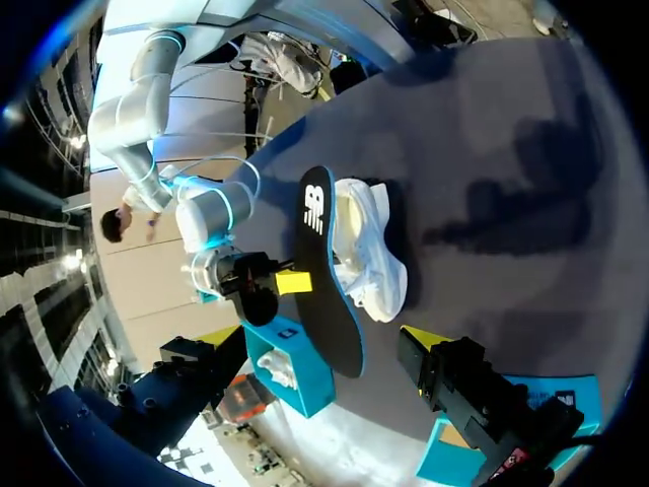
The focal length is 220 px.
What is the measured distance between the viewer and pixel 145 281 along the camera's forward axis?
5.381 ft

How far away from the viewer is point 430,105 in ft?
0.96

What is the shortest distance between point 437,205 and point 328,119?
1.119ft

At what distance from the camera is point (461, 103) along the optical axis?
24.9 cm

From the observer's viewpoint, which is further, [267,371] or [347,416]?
[347,416]

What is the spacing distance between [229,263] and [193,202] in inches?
6.57

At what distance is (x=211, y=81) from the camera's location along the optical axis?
66.97 inches

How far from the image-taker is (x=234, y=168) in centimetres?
215.8

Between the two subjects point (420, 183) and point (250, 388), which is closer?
point (420, 183)

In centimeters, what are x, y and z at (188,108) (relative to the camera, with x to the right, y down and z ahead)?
(-147.4, -153.5, 161.9)

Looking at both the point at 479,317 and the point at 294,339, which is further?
the point at 294,339

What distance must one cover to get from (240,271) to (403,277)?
290mm

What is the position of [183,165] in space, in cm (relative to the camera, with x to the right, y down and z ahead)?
(-143.0, -84.4, 173.5)

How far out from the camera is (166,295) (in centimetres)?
183.2

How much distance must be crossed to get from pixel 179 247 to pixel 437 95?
237.1cm

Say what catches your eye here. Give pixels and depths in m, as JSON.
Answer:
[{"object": "insole", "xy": [331, 274], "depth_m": 0.214}]

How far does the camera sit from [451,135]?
28.3cm

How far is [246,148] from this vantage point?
225.0 centimetres
